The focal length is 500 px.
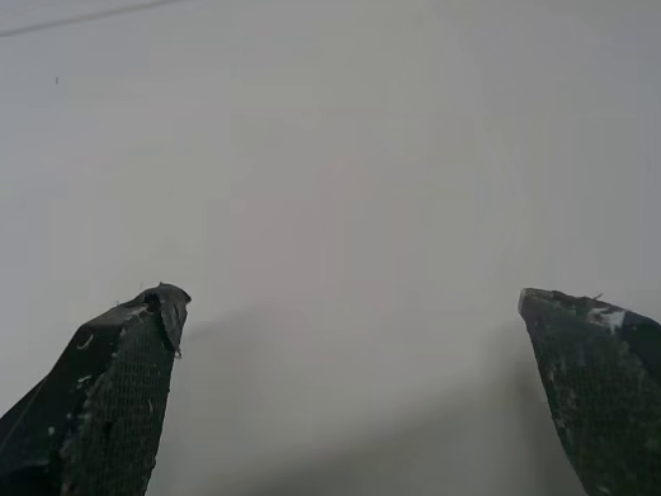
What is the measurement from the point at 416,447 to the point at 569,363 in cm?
3.5

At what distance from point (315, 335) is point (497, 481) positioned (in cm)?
5.0

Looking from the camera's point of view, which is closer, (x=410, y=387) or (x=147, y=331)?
(x=147, y=331)

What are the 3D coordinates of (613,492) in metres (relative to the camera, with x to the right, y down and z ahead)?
(0.041, 0.035, 0.072)

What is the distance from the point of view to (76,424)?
5.9 cm

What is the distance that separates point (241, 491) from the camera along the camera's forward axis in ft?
0.310

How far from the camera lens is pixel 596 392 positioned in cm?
7.6

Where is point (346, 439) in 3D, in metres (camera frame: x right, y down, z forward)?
(0.003, 0.040, 0.104)

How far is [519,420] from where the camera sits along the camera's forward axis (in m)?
0.101

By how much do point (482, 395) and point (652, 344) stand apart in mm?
43

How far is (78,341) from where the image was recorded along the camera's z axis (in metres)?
0.071

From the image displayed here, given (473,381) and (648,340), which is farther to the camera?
(473,381)

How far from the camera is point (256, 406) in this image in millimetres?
107

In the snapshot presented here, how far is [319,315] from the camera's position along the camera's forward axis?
0.124 meters

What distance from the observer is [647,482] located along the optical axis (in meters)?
0.065

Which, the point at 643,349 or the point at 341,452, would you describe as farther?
the point at 341,452

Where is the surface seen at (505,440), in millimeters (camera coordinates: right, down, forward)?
(35, 38, 99)

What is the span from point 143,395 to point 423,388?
0.060 meters

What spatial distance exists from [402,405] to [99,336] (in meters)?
0.065

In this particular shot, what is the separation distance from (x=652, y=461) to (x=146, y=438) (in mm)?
73

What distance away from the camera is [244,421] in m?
0.105
